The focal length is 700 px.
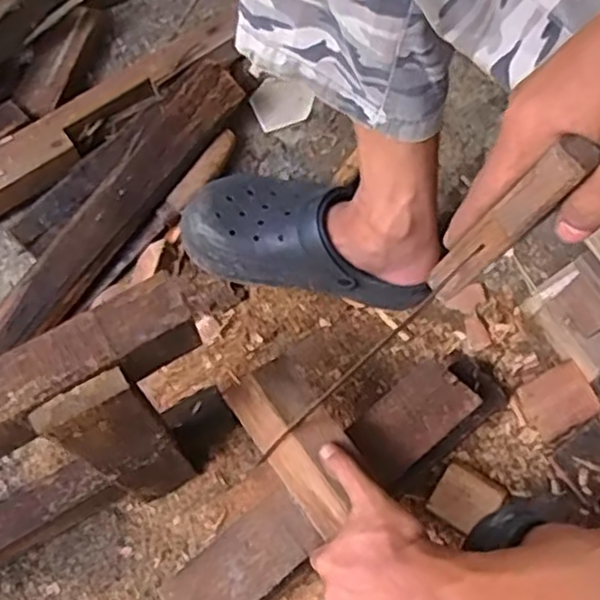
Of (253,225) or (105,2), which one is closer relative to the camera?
(253,225)

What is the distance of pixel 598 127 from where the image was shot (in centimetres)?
29.9

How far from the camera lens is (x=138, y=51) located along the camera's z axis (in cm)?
92.2

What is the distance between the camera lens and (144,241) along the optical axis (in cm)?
79.0

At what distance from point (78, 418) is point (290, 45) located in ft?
1.117

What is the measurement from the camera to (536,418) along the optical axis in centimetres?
70.4

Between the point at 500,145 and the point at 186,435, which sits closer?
the point at 500,145

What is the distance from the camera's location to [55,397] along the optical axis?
1.379ft

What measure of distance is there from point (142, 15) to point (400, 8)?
1.900 ft

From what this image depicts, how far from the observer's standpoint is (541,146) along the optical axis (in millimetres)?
319

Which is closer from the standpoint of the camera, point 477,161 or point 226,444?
point 226,444

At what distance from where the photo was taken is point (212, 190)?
73.1 centimetres

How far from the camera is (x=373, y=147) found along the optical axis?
2.022 ft

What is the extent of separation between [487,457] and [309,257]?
0.888 feet

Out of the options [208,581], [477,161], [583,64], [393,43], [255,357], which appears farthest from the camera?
[477,161]

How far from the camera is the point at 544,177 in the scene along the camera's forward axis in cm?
32.0

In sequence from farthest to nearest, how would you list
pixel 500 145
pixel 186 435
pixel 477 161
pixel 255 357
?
pixel 477 161
pixel 255 357
pixel 186 435
pixel 500 145

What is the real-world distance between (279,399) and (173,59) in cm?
48.8

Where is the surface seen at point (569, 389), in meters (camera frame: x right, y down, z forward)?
(0.273, 0.091, 0.707)

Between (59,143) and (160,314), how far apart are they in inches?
17.86

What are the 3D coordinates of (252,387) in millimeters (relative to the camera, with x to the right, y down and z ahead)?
(-40, 74, 588)

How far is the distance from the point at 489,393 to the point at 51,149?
554mm

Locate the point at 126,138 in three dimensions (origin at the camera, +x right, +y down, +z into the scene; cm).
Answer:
(-19.4, -18.1, 78.2)
